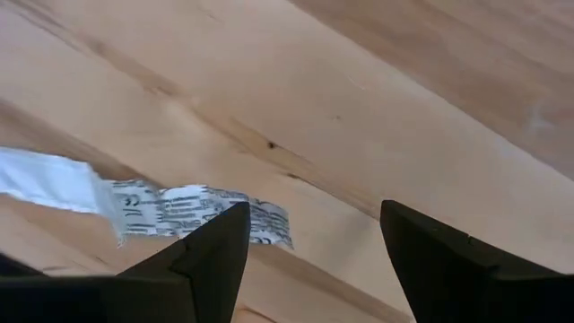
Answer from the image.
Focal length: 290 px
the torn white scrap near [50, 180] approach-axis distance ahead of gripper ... 2.6 centimeters
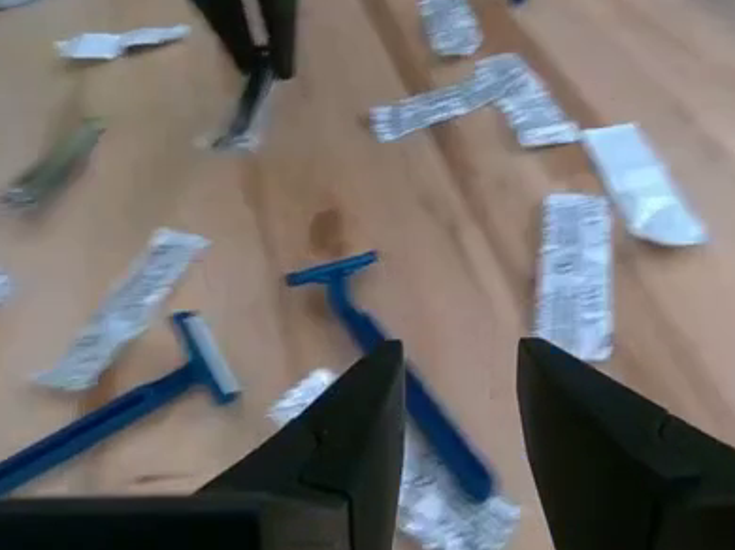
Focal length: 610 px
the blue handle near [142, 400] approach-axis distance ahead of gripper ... 10.3 centimeters
